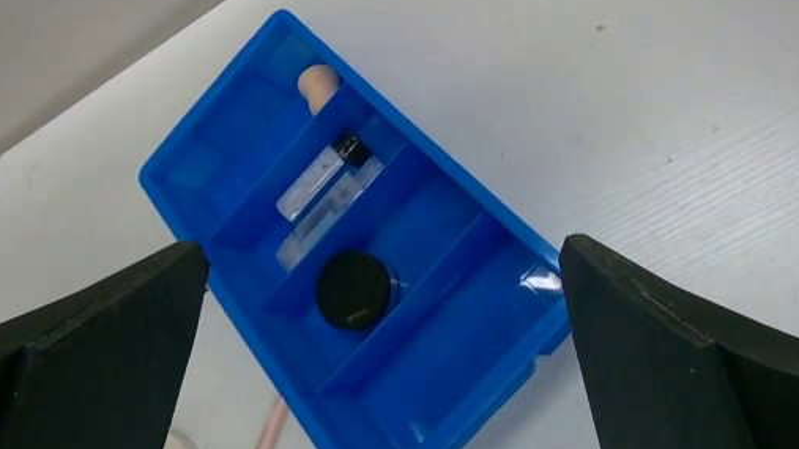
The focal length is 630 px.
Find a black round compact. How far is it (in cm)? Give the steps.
Position in the image: (353, 284)
Edges: (354, 251), (354, 330)
Size in pixels = 330 - 251 = 79 px
Physical size: about 6.0 cm
Distance = focal length * physical size / size in pixels = 630 * 6.0 / 79 = 47.8 cm
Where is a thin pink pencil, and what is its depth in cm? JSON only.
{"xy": [276, 421], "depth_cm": 50.5}
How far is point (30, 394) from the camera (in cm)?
8.3
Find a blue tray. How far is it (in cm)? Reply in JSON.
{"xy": [391, 397], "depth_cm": 46.8}
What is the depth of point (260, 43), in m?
0.528
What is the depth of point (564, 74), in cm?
49.2
